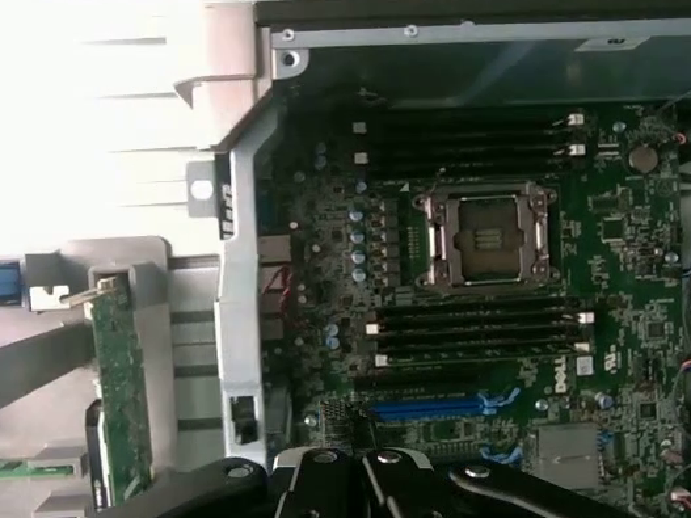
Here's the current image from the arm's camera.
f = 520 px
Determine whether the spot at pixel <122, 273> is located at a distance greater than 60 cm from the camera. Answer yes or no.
no
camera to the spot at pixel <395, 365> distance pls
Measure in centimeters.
Measured from the camera, the spot at pixel <395, 365> is 35.1 cm away.
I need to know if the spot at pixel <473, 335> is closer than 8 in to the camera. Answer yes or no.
no
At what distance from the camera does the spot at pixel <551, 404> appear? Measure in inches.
Looking through the camera, the spot at pixel <551, 404> is about 14.7 in away.
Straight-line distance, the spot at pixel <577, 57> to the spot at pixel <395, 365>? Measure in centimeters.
The distance from the spot at pixel <577, 57> to the spot at pixel <395, 365> is 21.2 cm.
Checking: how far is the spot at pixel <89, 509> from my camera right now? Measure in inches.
The estimated depth of the spot at pixel <89, 509> from the camera is 13.7 in.
